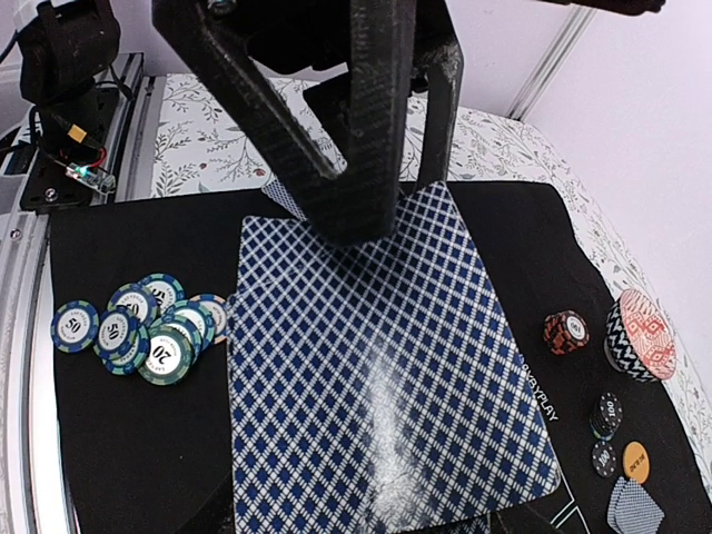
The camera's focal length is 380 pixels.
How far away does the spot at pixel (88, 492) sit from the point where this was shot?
Around 0.156 meters.

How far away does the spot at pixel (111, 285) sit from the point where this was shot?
Around 0.234 meters.

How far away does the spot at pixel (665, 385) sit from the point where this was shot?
Around 0.381 meters.

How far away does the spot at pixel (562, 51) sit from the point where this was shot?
Around 0.601 meters.

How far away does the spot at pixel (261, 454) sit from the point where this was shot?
Around 0.062 meters.

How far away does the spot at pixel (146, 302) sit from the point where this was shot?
Around 0.234 meters.

